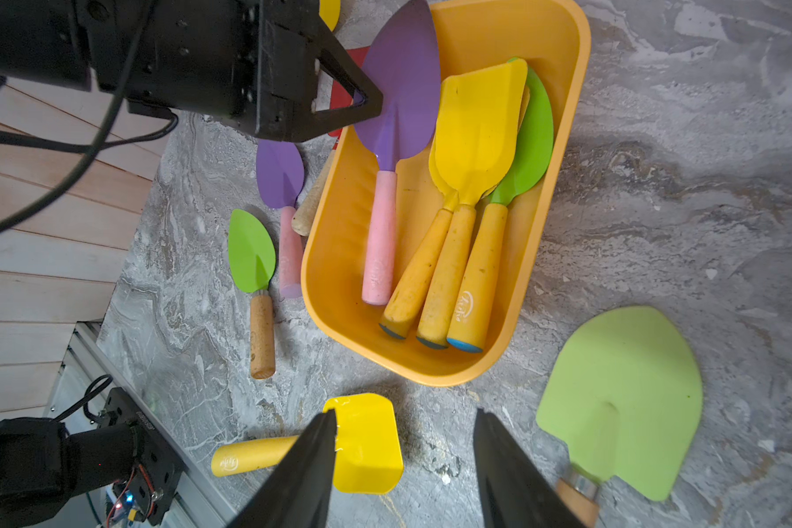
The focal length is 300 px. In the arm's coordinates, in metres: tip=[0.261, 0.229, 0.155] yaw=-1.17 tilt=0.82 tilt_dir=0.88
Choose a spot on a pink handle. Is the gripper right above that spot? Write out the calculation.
Pink handle: pixel (378, 276)
Where the gripper would land: (496, 378)
Error right in the image: about -0.082 m
Error up in the image: about 0.071 m
Image right, in the arm's axes = (cos(yaw), sin(yaw)) = (cos(-1.17), sin(-1.17)) = (0.390, -0.921)
Image up, in the arm's axes = (-sin(yaw), cos(yaw)) = (0.921, 0.390)
Move = error right * image right + error up * image up = -0.082 * (0.390, -0.921) + 0.071 * (0.921, 0.390) = (0.033, 0.103) m
New position = tip + move = (0.261, 0.229) + (0.033, 0.103) = (0.294, 0.332) m
Distance to move = sqrt(0.033^2 + 0.103^2) = 0.108 m
Lined up (within 0.02 m)? 0.108 >= 0.02, so no
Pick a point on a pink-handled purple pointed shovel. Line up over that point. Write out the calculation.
Pink-handled purple pointed shovel: pixel (402, 59)
Where the gripper would land: (496, 378)
Error right in the image: about -0.040 m
Error up in the image: about 0.216 m
Image right, in the arm's axes = (cos(yaw), sin(yaw)) = (cos(-1.17), sin(-1.17)) = (0.390, -0.921)
Image up, in the arm's axes = (-sin(yaw), cos(yaw)) = (0.921, 0.390)
Move = error right * image right + error up * image up = -0.040 * (0.390, -0.921) + 0.216 * (0.921, 0.390) = (0.183, 0.121) m
New position = tip + move = (0.261, 0.229) + (0.183, 0.121) = (0.444, 0.350) m
Distance to move = sqrt(0.183^2 + 0.121^2) = 0.219 m
Lined up already (within 0.02 m)? 0.219 >= 0.02, so no
